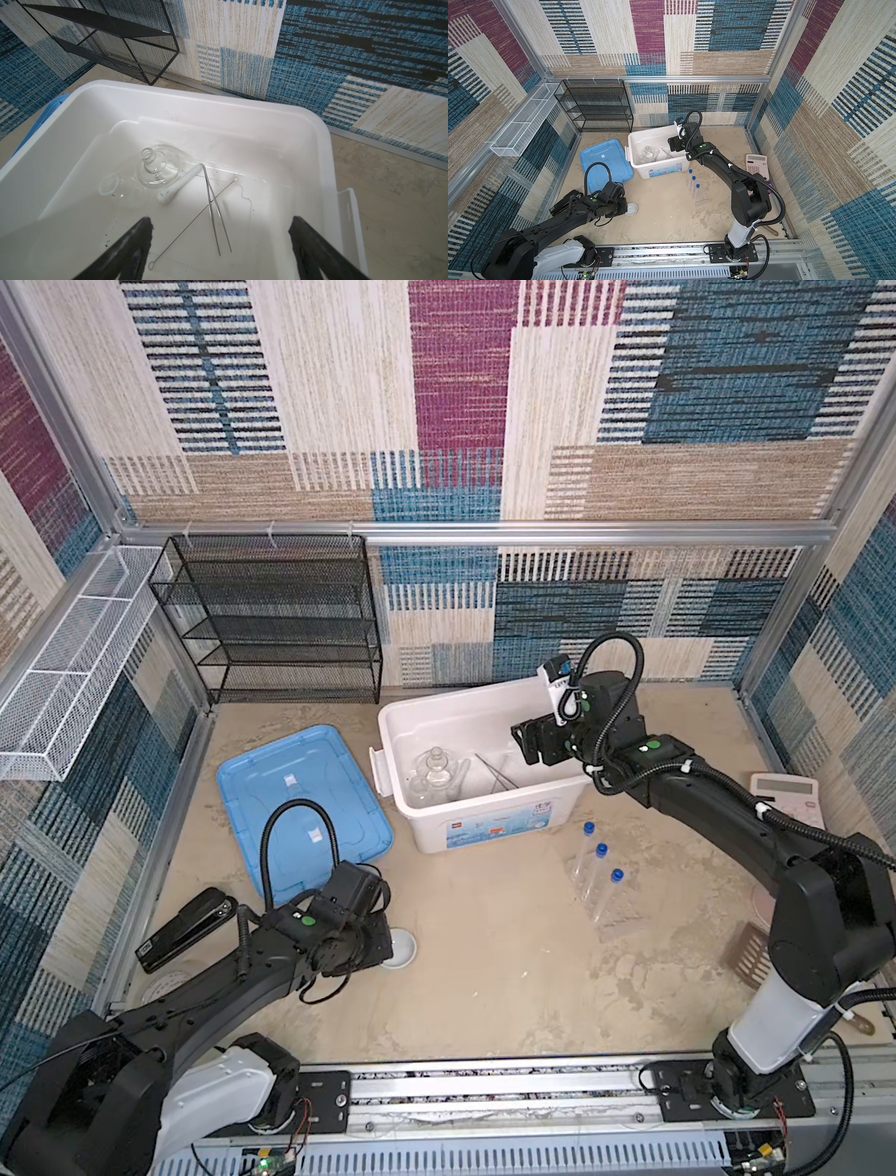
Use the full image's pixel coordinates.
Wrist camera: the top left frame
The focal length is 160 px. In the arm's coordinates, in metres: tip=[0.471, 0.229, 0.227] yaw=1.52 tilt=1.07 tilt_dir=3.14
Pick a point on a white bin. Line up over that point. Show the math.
White bin: at (194, 102)
Going straight down, the gripper lands at: (229, 243)
Offset right in the image ≈ -0.034 m
Offset up in the image ≈ 0.133 m
Image right, in the arm's axes = (cos(yaw), sin(yaw)) = (cos(1.52), sin(1.52)) = (0.051, 0.999)
Image up, in the arm's axes = (-sin(yaw), cos(yaw)) = (-0.999, 0.051)
Move = offset right × image right + offset up × image up = -0.034 × (0.051, 0.999) + 0.133 × (-0.999, 0.051) = (-0.135, -0.027) m
New position = tip + move = (0.471, 0.229) + (-0.135, -0.027) = (0.336, 0.202) m
Distance to move = √((-0.135)² + (-0.027)²) = 0.138 m
Lined up before the move (within 0.02 m)? 0.138 ≥ 0.02, so no
